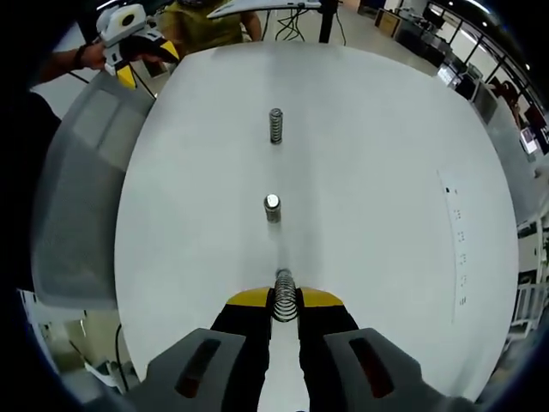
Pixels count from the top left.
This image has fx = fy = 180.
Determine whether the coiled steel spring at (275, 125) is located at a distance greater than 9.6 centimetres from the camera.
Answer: Yes.
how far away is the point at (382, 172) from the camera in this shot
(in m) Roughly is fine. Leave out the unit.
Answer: 0.24
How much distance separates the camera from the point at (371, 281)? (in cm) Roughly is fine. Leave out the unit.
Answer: 19
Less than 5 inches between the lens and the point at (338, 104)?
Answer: No.
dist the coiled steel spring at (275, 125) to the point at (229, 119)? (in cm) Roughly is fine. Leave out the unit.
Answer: 10
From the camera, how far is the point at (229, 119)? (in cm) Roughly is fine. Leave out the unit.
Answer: 25
